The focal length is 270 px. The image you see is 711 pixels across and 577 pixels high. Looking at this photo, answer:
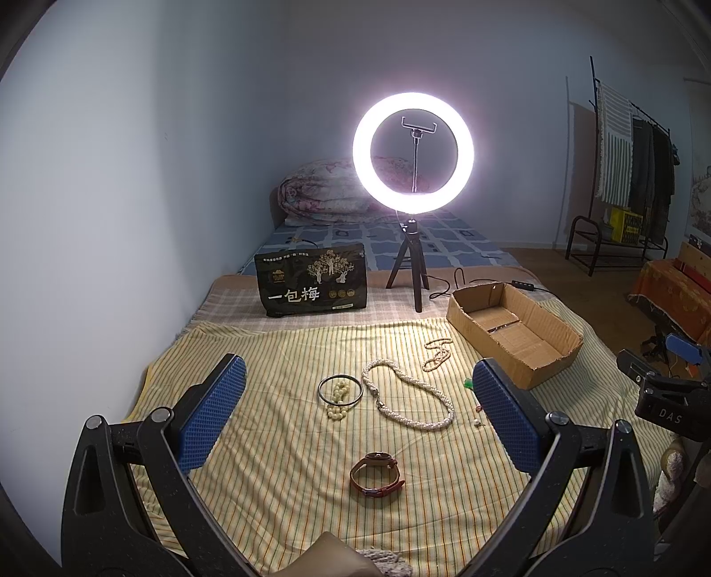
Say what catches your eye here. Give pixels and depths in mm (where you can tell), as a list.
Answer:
- yellow striped cloth (276, 448): 306 mm
- brown leather watch (377, 476): 274 mm
- dark bangle (340, 391)
- white rope necklace (411, 400)
- lit ring light (413, 153)
- black bag (312, 281): 586 mm

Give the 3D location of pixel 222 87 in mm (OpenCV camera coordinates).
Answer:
(-434, -628, 649)

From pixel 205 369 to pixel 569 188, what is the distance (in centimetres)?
263.4

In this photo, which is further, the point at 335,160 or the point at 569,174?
the point at 569,174

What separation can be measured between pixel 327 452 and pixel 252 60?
53.30 inches

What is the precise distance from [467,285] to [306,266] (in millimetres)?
433

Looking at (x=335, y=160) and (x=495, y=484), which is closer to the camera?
(x=495, y=484)

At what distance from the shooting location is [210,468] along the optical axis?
0.855 feet

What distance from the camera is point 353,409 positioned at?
37.2 cm

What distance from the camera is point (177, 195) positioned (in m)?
0.519

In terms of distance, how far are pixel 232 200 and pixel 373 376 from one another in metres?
0.741

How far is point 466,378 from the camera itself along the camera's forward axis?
0.408 m

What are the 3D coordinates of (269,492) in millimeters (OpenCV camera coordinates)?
(-105, 257, 245)

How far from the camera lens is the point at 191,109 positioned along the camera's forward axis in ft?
1.668

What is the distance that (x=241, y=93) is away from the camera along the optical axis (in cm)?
79.6

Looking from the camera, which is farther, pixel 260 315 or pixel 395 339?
pixel 260 315

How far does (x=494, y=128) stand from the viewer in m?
1.559

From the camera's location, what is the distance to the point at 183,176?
0.533 m
